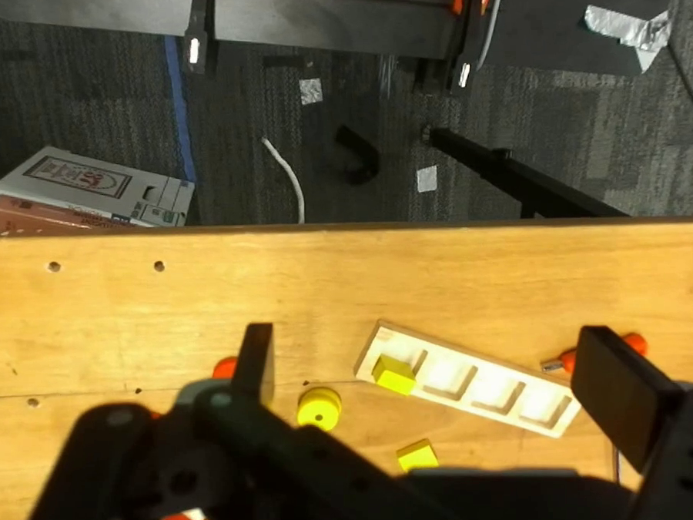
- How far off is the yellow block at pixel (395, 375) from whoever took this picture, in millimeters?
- Approx. 471 millimetres
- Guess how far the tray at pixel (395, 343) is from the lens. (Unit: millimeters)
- Approx. 486 millimetres
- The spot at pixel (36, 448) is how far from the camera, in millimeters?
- Approx. 497 millimetres
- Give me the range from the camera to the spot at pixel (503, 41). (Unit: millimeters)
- Approx. 525 millimetres
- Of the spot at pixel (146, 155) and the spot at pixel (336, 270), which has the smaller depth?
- The spot at pixel (336, 270)
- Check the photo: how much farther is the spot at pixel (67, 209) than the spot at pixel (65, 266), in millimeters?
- Approx. 502 millimetres
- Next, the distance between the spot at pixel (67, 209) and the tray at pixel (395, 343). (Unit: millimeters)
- Approx. 701 millimetres
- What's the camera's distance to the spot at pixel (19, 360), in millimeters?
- Approx. 461 millimetres
